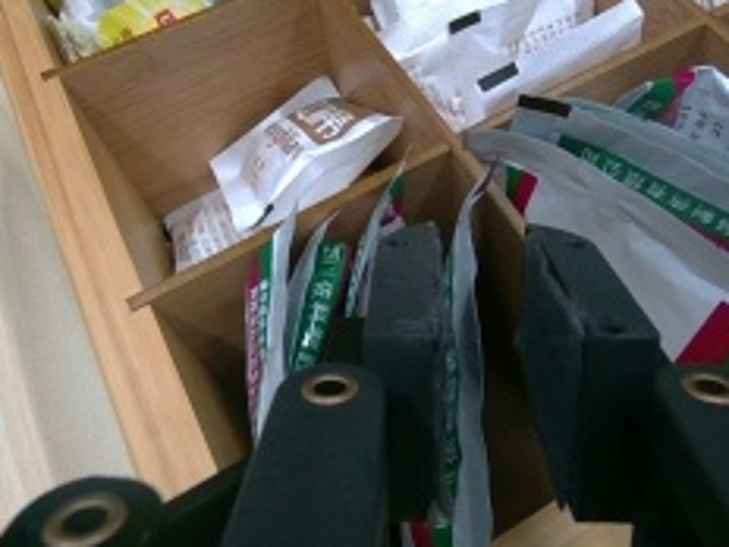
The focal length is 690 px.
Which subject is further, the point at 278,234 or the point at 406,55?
the point at 406,55

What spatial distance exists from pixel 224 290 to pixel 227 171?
2.96 inches

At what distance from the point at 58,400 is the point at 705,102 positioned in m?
0.19

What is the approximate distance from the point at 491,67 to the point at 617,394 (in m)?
0.12

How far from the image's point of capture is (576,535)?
10.2cm

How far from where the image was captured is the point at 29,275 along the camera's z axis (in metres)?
0.23

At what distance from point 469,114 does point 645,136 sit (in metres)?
0.04

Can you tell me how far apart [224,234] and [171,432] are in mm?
70

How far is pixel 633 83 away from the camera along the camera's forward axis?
15.0cm

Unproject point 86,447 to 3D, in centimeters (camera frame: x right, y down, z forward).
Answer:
(-7.7, 4.8, 19.9)

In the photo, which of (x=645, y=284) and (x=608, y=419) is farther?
(x=645, y=284)

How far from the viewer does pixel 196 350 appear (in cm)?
15.0

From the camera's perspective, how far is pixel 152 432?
119 millimetres

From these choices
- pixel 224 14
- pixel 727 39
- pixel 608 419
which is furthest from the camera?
pixel 224 14

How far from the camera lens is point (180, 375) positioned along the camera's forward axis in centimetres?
12.5

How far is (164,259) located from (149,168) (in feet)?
0.10

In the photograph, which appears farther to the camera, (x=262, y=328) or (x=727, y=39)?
(x=727, y=39)

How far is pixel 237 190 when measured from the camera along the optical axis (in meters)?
0.19

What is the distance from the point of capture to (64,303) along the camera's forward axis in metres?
0.22

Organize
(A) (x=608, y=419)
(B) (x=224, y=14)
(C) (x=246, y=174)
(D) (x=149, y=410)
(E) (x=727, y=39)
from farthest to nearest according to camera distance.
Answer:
(C) (x=246, y=174), (B) (x=224, y=14), (E) (x=727, y=39), (D) (x=149, y=410), (A) (x=608, y=419)

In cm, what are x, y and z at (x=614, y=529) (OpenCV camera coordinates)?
(3.8, 3.9, 10.2)

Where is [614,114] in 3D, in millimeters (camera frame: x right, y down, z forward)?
(50, -32, 131)

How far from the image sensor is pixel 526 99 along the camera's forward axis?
0.13m
